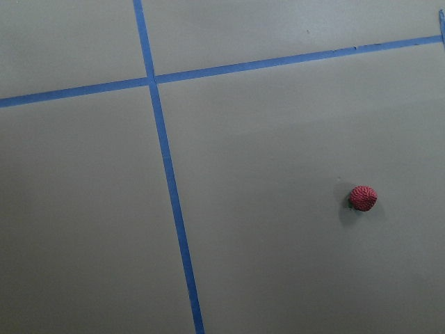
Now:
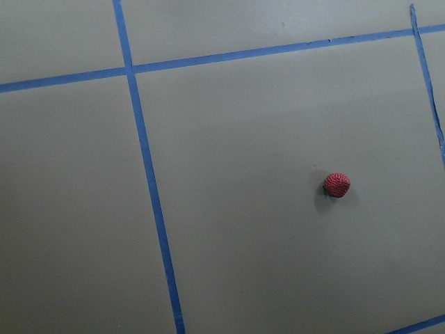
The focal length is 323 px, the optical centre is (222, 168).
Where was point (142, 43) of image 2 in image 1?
[164, 52]
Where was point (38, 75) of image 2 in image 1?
[60, 86]
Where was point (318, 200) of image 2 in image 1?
[343, 213]
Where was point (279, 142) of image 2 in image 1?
[303, 154]
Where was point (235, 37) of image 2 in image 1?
[258, 46]
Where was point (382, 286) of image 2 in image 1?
[409, 302]
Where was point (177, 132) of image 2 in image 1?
[199, 143]
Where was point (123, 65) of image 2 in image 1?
[145, 76]
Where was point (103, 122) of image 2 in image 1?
[125, 133]
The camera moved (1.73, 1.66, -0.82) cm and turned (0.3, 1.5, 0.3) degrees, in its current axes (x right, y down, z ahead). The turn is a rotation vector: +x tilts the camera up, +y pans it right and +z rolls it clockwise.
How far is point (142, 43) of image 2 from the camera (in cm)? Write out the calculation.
In image 1: (164, 52)
Lens distortion: small
With the camera's turn undone = (164, 52) rotated by (-0.3, -1.5, -0.3) degrees = (155, 54)
Parallax in x = 155 − 142 = 13 px
Pixels from centre = 155 − 222 = -67 px
Depth = (focal length × move right − pixels from centre × move ahead) / parallax = (323 × 1.73 − (-67) × (-0.82)) / 13 = (558.79 − 54.94) / 13 = 503.85 / 13 = 38.8 cm
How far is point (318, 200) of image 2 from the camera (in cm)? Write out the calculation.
In image 1: (343, 213)
Lens distortion: small
With the camera's turn undone = (343, 213) rotated by (-0.3, -1.5, -0.3) degrees = (334, 214)
Parallax in x = 334 − 318 = 16 px
Pixels from centre = 334 − 222 = 112 px
Depth = (focal length × move right − pixels from centre × move ahead) / parallax = (323 × 1.73 − 112 × (-0.82)) / 16 = (558.79 − (-91.84)) / 16 = 650.63 / 16 = 40.7 cm
